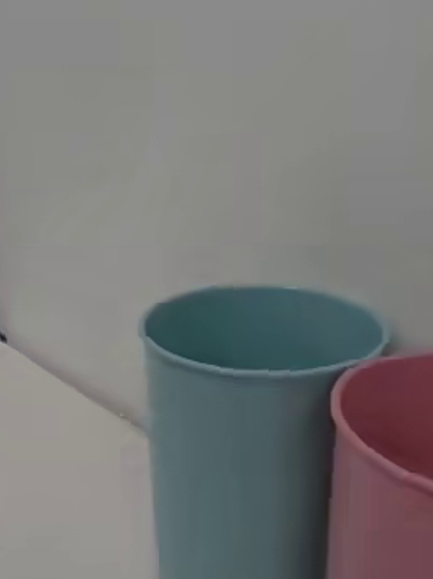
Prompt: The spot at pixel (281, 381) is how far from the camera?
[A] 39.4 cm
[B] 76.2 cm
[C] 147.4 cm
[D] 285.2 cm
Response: [A] 39.4 cm

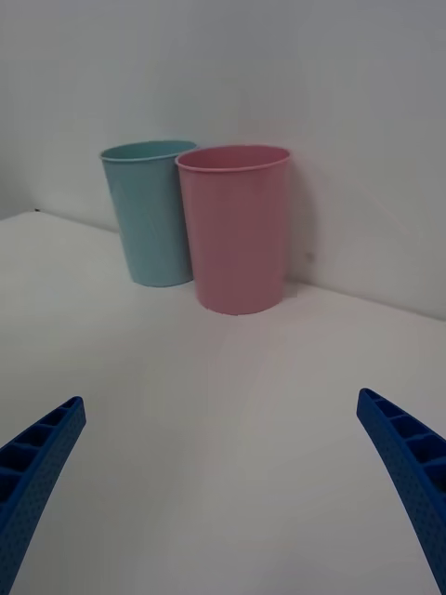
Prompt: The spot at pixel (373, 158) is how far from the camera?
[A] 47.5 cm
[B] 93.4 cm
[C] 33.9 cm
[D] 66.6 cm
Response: [A] 47.5 cm

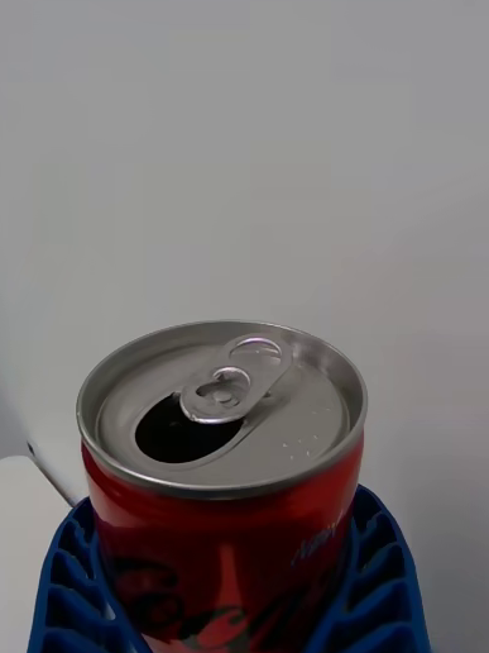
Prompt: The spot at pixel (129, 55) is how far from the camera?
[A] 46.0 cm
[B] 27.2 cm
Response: [B] 27.2 cm

